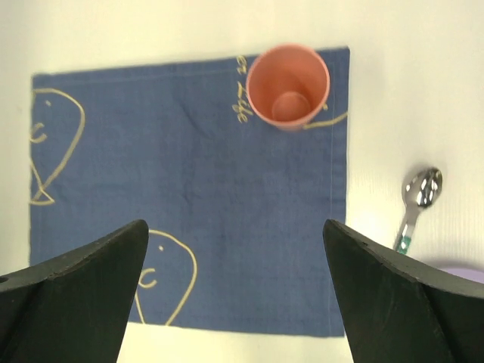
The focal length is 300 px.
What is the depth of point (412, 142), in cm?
40.4
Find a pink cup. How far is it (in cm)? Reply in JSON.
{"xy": [288, 79], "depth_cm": 38.7}
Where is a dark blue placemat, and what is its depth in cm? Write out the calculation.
Location: (163, 145)
Endpoints: (184, 326), (190, 63)
Span in the image = √((190 − 184)² + (326 − 63)²) = 263 px
Physical span ≈ 41.5 cm
Depth = focal length × physical span / span in the image = 300 × 41.5 / 263 = 47.3 cm
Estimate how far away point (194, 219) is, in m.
0.461
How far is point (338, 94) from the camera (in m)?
0.421
